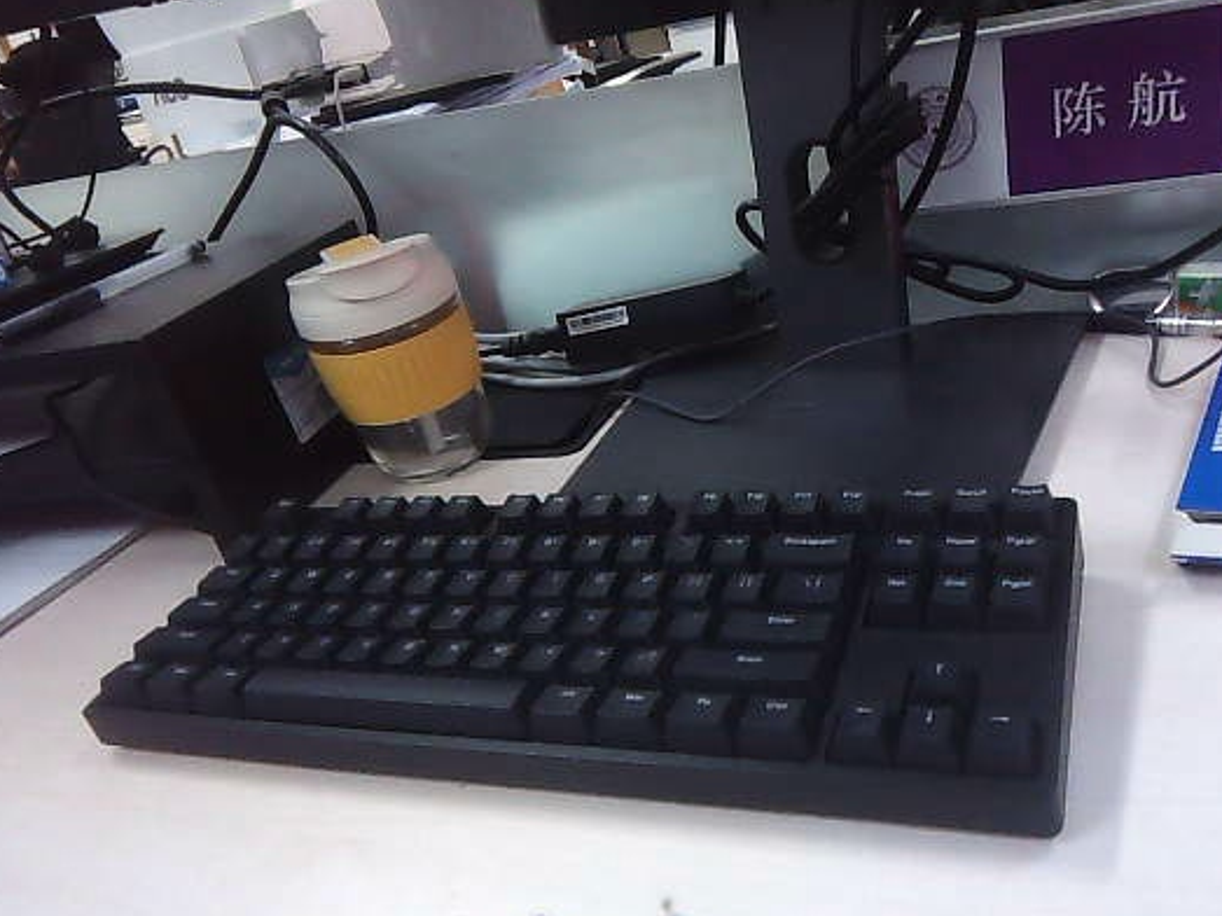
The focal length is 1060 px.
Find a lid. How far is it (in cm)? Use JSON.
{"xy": [370, 286], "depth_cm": 52.7}
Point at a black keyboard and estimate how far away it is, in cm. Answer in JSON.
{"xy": [842, 653], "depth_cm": 33.4}
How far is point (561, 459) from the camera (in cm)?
58.0
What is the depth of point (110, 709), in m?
0.407
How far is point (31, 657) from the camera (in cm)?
50.2
